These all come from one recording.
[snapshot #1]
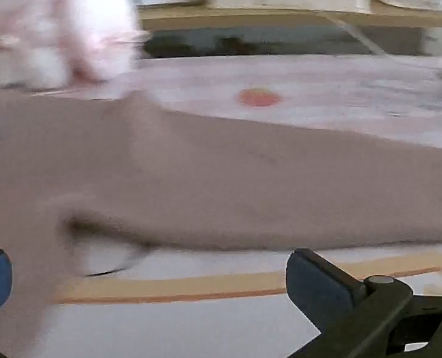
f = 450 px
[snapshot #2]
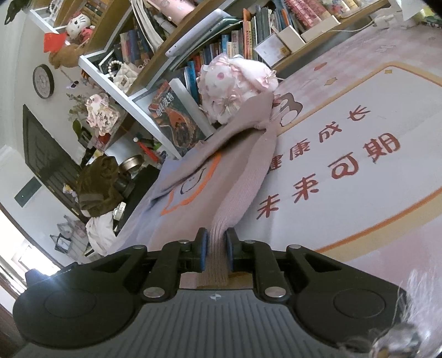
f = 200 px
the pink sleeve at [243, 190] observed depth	0.180 meters
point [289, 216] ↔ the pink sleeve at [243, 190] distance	0.048 meters
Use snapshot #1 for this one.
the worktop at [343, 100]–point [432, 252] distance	0.187 meters
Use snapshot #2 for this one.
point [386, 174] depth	0.097 meters
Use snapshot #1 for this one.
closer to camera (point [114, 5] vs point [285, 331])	point [285, 331]
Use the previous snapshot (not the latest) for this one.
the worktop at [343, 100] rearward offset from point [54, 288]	0.174 meters
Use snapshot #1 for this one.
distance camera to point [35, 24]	0.368 meters
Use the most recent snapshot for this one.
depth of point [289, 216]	0.148 meters
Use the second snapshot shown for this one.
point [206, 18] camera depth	0.423 meters
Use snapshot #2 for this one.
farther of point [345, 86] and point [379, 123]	point [345, 86]
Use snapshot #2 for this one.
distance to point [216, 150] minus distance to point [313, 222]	0.259 meters
